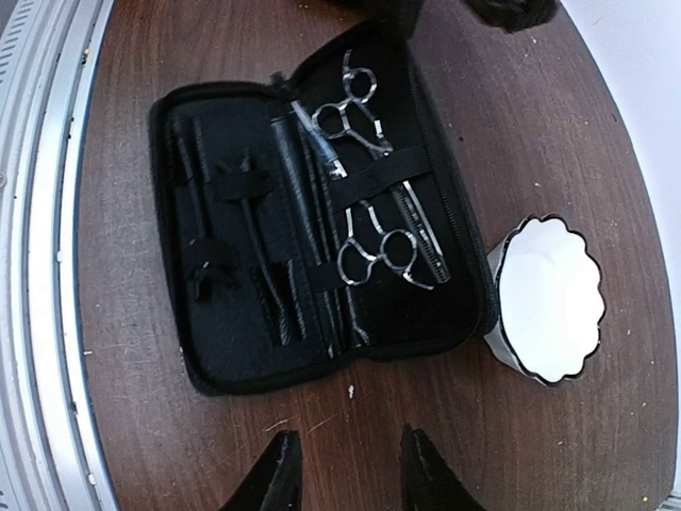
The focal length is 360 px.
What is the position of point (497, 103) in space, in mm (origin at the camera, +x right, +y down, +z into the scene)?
(164, -161, 344)

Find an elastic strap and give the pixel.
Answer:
(387,166)

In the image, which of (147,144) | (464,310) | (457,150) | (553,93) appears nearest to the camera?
(464,310)

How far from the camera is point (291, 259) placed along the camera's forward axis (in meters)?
0.24

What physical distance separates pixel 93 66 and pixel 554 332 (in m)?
0.45

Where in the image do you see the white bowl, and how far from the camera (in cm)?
[548, 299], 25.3 cm

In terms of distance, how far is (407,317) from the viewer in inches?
8.35

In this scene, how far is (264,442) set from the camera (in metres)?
0.22

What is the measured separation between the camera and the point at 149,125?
23.5cm

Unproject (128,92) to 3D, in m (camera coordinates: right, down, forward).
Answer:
(-0.176, -0.130, 0.236)

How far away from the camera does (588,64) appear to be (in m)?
0.45

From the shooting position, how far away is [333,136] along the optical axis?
0.24 m

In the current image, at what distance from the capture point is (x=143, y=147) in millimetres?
232

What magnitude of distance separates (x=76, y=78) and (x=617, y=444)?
0.68 meters

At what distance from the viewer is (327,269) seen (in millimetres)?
242

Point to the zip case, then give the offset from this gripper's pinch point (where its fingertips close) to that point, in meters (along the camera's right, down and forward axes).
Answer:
(213, 351), offset (-0.085, 0.008, 0.120)

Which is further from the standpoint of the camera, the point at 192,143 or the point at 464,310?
the point at 192,143

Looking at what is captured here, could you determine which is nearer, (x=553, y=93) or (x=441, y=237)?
(x=441, y=237)

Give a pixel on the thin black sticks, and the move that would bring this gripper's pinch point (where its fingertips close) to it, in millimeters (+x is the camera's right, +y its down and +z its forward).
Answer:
(259,248), offset (-59, -58, 141)

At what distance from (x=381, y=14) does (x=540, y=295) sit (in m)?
0.23

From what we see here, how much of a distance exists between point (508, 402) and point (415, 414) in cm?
9.2
